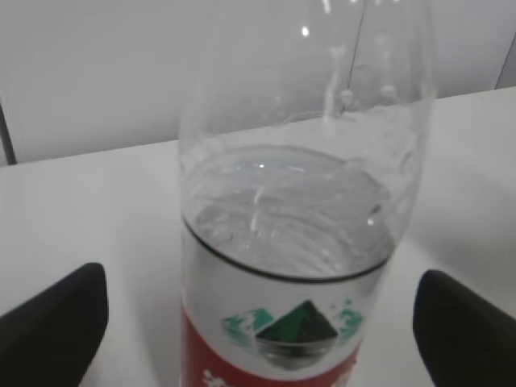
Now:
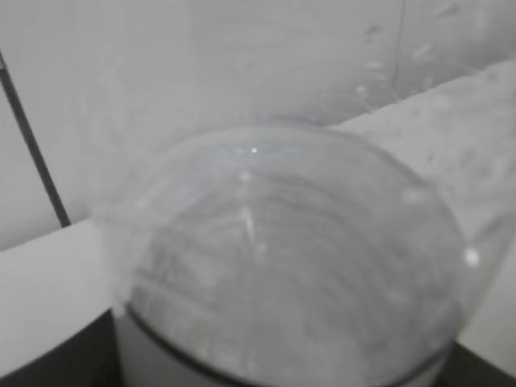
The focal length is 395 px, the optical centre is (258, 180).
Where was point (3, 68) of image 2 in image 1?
out of view
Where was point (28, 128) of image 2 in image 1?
out of view
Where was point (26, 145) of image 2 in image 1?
out of view
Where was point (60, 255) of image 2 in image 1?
out of view
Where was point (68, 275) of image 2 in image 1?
out of view
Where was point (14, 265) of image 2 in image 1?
out of view
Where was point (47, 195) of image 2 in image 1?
out of view
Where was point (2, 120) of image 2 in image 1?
out of view
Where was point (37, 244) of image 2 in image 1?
out of view
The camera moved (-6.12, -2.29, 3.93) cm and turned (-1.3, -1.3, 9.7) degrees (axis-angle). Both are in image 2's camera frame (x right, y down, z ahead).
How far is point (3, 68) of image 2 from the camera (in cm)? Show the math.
Match in image 1: out of view, so can't triangulate
Depth ≈ 23.8 cm
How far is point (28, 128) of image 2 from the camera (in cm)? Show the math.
Match in image 1: out of view, so can't triangulate
Depth ≈ 26.1 cm
